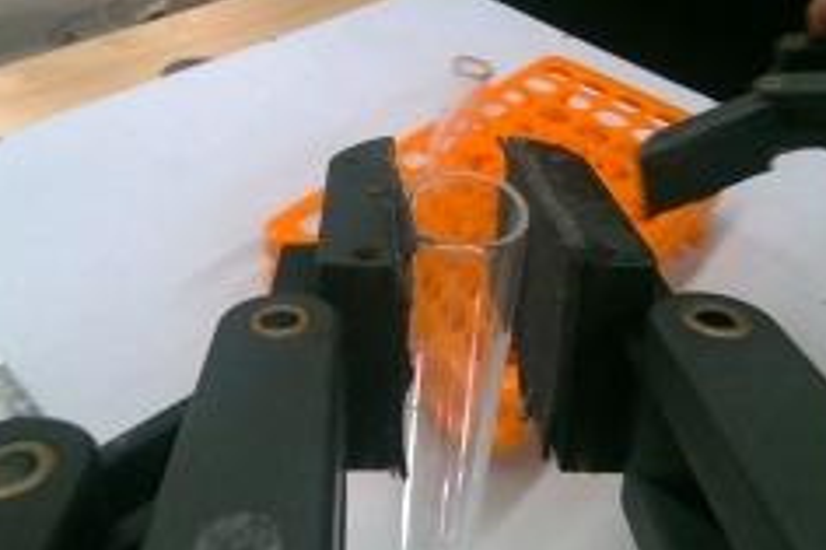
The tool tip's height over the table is 17.6 centimeters.
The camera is 24.9 centimeters above the table.
